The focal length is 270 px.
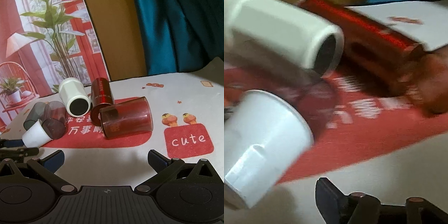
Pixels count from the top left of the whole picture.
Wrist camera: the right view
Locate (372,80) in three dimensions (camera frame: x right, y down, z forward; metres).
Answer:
(0.042, -0.035, 0.302)

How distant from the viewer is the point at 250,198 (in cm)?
15.5

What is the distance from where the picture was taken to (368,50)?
28.3 centimetres

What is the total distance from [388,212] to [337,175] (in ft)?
0.368

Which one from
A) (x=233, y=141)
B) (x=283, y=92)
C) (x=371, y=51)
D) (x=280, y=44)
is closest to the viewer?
(x=233, y=141)

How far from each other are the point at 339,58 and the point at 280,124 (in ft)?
0.541

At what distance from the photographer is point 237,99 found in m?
0.259

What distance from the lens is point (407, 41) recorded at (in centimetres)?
26.4

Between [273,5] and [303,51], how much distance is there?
0.237 feet

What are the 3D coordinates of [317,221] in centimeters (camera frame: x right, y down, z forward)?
(-1.0, 7.6, 17.6)

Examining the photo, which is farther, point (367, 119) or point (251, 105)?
point (367, 119)

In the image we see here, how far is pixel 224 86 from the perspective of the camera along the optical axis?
277 mm

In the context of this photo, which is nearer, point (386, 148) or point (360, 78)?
point (386, 148)

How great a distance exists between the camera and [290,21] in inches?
10.05

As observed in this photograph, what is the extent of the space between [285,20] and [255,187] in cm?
17.2

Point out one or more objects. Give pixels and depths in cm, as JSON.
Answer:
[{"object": "white paper cup", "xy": [258, 152], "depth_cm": 15.5}]

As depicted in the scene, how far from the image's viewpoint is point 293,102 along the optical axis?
0.183 metres

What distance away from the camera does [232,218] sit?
0.552ft
